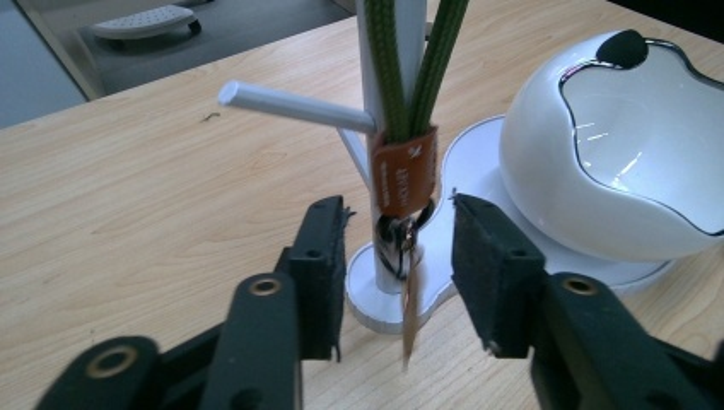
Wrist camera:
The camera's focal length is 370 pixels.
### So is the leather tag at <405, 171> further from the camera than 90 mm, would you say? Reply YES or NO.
YES

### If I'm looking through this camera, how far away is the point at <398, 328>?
I'd say 214 mm.

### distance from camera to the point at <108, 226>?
The point at <108, 226> sits about 275 mm away.

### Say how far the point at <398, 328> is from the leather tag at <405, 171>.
It comes to 123 mm.

